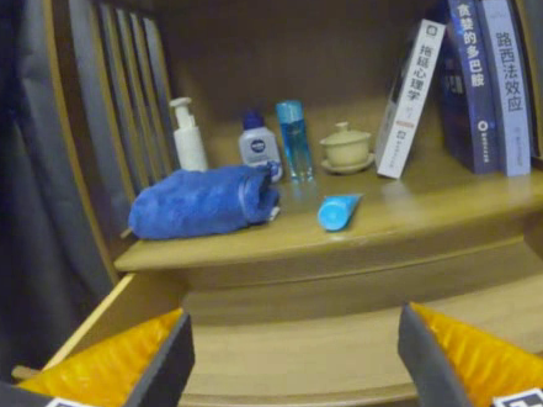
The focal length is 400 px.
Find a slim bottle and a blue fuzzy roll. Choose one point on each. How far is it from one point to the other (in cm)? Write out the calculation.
Slim bottle: at (289, 111), depth: about 66.4 cm
Blue fuzzy roll: at (202, 204), depth: about 47.6 cm
Offset in the image plane: about 18.6 cm
Depth offset = 66.4 - 47.6 = 18.8 cm
Total distance = sqrt(offset in the image plane^2 + depth offset^2) = sqrt(18.6^2 + 18.8^2) = 26.4 cm
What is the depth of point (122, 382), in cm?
9.0
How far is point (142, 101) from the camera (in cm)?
59.4
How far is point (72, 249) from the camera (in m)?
0.777
